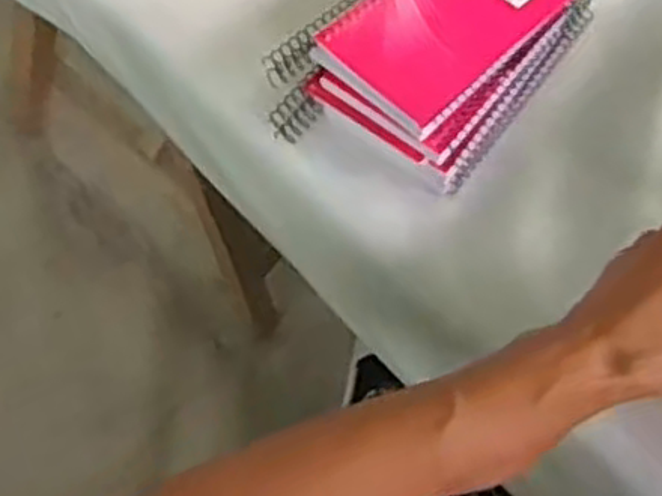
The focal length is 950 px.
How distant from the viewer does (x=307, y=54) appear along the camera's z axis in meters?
0.53

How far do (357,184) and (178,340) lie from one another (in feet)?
3.14

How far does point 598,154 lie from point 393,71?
13.5 centimetres

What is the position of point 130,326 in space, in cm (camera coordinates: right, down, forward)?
(-29.8, 11.2, 143.9)

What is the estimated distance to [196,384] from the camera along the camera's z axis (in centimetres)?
141.7

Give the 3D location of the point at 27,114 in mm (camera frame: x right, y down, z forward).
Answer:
(-445, -196, 1374)

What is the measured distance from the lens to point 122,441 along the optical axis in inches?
54.87

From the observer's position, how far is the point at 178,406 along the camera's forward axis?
1.37m

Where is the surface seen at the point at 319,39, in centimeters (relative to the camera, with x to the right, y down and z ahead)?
(-0.6, -11.3, 50.4)

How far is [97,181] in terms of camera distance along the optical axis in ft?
4.78

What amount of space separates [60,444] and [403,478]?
107.6cm

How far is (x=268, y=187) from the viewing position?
1.787 feet

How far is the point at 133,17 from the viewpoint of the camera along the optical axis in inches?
22.34

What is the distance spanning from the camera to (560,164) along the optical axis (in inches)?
21.33

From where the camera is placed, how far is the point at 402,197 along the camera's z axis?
0.52m
